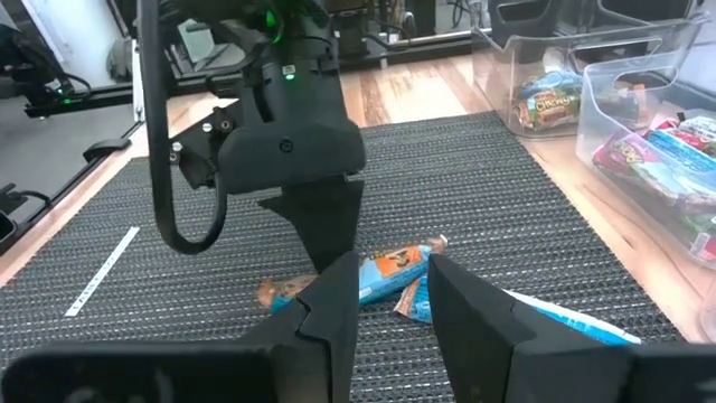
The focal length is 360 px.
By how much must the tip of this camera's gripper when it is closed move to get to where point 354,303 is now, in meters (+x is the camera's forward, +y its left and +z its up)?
(-0.021, 0.012, -0.006)

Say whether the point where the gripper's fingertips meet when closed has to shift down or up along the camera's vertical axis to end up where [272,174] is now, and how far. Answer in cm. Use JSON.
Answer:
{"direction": "up", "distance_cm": 3.1}

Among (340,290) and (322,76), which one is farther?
(322,76)

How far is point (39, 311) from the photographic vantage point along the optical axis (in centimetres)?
27.9

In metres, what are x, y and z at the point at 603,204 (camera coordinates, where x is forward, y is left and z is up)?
(0.300, -0.200, -0.001)

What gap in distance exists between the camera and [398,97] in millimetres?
552

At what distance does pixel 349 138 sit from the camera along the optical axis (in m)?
0.16

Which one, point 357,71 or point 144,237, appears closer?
point 144,237

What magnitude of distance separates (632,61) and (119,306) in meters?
0.48

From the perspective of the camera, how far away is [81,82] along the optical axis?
768 millimetres

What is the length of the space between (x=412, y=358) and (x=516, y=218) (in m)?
0.15

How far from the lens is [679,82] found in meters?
0.36

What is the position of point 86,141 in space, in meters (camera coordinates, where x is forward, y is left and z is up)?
(0.576, 0.439, 0.099)

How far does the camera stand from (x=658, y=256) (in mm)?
249

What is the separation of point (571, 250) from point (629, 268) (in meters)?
0.04

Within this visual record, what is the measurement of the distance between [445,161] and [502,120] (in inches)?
4.59

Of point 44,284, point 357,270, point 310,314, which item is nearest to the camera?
point 310,314

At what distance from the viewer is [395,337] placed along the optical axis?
224mm

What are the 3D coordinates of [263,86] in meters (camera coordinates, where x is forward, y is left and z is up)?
(0.206, 0.056, 0.066)

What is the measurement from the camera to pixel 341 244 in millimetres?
224

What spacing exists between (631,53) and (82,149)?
711 millimetres

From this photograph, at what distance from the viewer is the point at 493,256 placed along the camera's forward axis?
0.27 m

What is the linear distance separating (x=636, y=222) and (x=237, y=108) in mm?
303

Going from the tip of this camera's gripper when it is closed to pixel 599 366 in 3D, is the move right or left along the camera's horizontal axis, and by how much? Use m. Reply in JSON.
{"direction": "right", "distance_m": 0.016}

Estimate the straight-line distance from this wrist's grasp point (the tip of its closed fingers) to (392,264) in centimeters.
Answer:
13.9

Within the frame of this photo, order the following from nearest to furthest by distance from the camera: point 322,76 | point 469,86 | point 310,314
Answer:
1. point 310,314
2. point 322,76
3. point 469,86
